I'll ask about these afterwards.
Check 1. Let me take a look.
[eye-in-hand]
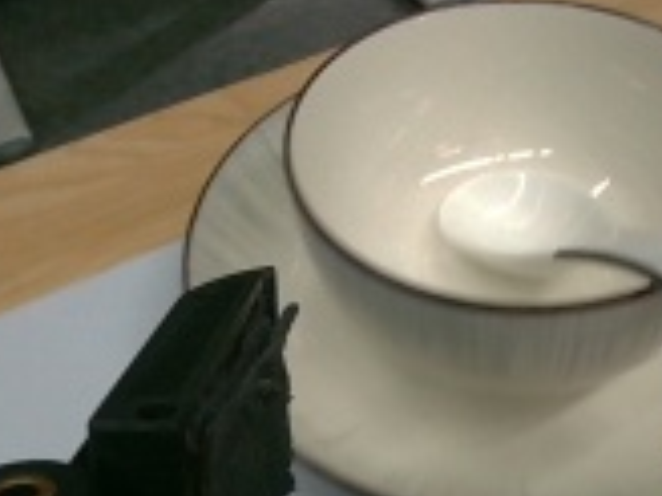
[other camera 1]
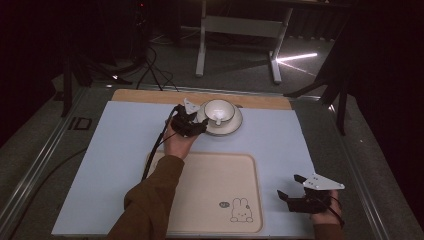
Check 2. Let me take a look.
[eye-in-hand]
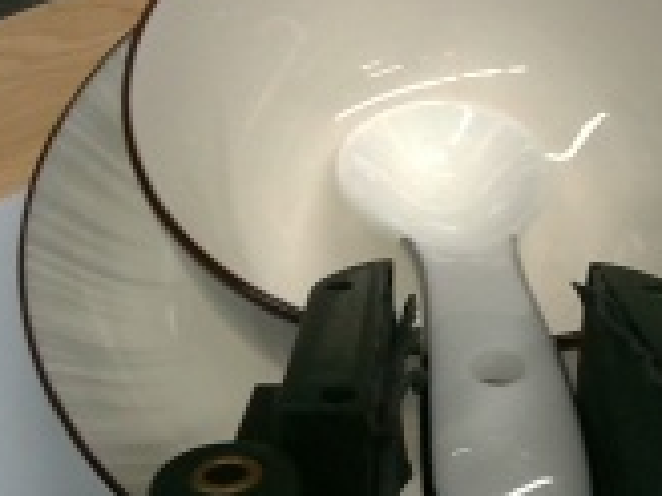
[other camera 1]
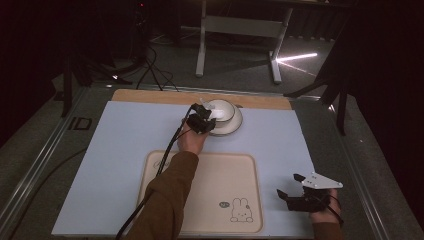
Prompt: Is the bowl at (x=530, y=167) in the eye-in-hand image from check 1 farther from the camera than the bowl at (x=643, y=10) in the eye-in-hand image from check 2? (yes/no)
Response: Yes

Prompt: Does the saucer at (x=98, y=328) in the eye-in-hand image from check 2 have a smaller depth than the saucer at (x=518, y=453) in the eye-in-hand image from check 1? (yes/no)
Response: Yes

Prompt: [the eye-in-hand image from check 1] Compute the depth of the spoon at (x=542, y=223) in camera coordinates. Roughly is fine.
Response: 237 millimetres

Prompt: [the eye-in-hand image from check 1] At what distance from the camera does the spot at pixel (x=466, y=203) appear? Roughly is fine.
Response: 242 millimetres

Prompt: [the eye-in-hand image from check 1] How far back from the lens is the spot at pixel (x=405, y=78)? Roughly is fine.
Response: 242 millimetres

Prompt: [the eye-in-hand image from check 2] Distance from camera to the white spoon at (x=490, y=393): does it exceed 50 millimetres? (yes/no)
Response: Yes

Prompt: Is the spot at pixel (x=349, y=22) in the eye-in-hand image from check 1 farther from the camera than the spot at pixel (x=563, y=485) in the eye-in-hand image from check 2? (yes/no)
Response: Yes

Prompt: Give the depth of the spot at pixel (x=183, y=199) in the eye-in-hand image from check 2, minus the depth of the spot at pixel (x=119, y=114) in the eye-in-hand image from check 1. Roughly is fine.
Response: -1249 millimetres

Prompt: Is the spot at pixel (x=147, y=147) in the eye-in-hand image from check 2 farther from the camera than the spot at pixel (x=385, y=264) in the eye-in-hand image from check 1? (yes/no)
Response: No

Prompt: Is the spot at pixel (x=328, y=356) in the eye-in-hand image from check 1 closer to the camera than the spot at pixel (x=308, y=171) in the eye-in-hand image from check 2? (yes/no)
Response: No

